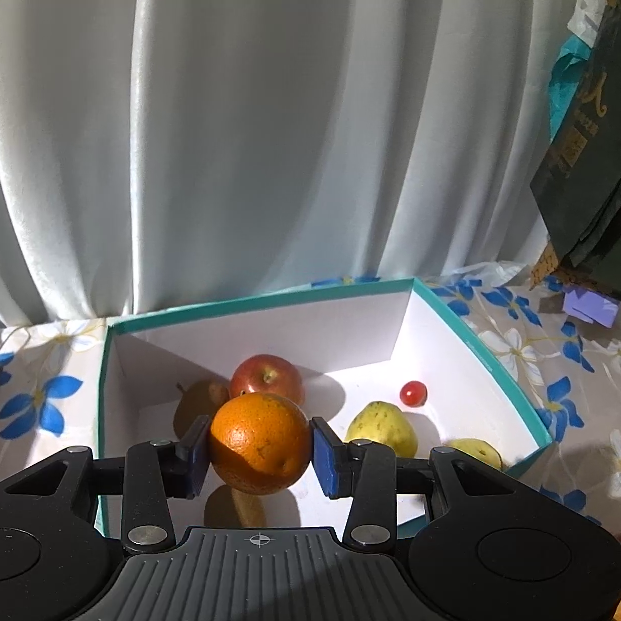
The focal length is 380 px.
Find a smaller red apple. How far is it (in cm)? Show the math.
Pixel: (264, 373)
Edge pixels: (234, 374), (301, 381)
Size in the image = √((301 - 234)² + (381 - 374)²) = 67 px
True size ≈ 5.8 cm
Distance from the camera = focal length × true size / size in the image = 380 × 5.8 / 67 = 32.9 cm
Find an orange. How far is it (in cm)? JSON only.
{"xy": [258, 446], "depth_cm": 12.0}
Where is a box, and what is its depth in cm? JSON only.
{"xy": [359, 341], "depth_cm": 37.3}
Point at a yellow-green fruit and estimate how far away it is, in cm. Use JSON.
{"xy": [382, 423], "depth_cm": 27.5}
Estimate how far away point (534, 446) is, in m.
0.206
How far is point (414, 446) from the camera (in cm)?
27.5
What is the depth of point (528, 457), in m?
0.186
